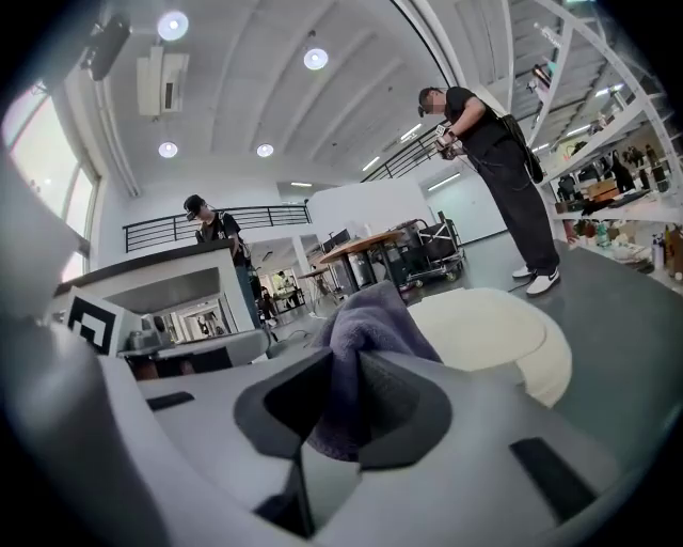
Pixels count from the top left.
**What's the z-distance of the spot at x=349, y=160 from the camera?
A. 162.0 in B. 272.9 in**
B

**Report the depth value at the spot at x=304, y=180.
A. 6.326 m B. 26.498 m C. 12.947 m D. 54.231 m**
A

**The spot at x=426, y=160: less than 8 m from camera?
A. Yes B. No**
A

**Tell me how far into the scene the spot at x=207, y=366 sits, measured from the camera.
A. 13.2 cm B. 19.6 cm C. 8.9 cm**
C

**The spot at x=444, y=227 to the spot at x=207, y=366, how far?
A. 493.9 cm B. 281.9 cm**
B

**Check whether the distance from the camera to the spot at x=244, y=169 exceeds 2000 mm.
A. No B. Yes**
B

